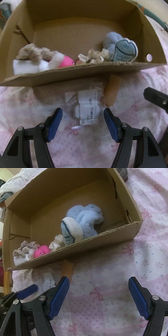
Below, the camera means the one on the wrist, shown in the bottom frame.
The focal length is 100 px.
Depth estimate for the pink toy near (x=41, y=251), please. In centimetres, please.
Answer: 21.3 cm
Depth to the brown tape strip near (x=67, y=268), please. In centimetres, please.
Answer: 17.3 cm
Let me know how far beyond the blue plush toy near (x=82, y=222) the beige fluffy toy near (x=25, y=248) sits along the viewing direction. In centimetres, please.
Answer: 6.9 cm
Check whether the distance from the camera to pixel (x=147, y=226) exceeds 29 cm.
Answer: no
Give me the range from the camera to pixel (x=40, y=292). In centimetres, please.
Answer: 20.6 cm
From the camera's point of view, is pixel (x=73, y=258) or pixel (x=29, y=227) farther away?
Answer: pixel (x=29, y=227)
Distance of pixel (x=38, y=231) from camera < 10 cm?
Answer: no
